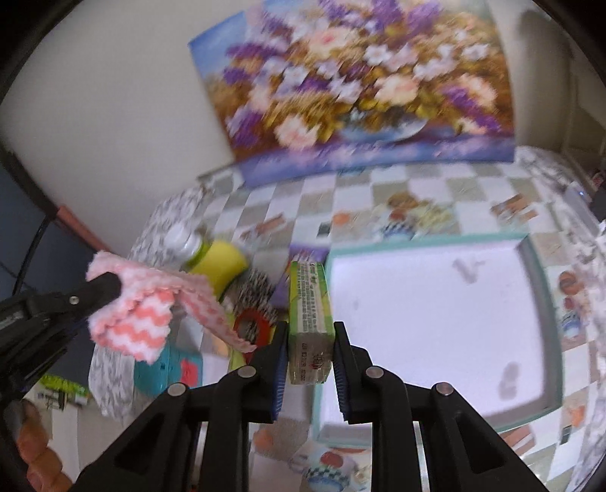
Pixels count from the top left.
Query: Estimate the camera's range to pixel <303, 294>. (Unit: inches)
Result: Around 5in
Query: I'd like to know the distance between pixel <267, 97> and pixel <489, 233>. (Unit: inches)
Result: Around 17in
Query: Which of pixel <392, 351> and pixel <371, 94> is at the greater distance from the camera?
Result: Pixel <371, 94>
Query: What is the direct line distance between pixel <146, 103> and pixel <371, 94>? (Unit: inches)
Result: Around 23in
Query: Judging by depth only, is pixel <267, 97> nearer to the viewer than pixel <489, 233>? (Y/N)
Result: N
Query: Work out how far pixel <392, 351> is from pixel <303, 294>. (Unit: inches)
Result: Around 7in
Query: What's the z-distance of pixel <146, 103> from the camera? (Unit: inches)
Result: Around 16in
